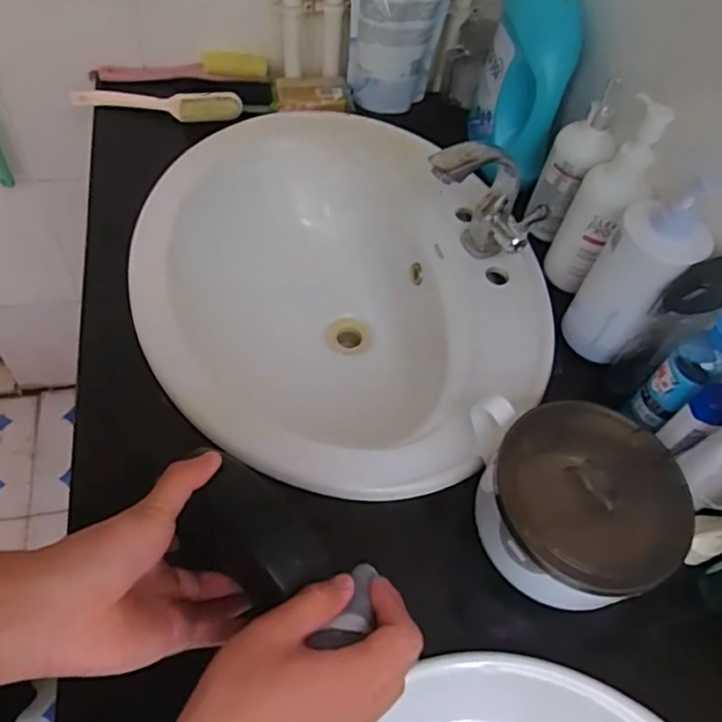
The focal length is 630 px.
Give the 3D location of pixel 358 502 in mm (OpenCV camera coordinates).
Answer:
(-2, 126, 562)

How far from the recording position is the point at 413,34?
812mm

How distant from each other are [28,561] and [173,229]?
0.50 meters

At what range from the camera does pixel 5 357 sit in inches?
54.50

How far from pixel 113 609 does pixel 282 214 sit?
55.1 cm

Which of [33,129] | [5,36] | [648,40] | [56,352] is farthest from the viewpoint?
[56,352]

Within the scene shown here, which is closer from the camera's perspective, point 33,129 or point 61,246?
point 33,129

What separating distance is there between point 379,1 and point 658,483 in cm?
63.8

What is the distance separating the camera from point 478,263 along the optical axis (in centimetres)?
73.3

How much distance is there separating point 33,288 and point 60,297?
0.188ft

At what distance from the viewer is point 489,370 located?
0.66 meters

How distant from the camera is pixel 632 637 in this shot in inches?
23.20

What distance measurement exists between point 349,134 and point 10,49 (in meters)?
0.47

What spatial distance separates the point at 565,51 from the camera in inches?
28.10

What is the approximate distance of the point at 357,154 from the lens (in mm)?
821

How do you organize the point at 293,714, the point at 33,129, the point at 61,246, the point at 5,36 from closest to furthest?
the point at 293,714 < the point at 5,36 < the point at 33,129 < the point at 61,246

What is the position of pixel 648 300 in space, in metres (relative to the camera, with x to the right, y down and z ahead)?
(0.268, -0.056, 0.589)

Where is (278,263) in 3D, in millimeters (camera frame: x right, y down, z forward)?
(-101, -119, 774)

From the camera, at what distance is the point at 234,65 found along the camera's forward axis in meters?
0.88

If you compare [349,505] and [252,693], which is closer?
[252,693]

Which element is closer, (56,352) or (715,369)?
(715,369)

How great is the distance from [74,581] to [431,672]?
29.5 cm

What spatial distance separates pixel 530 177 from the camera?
0.78 meters
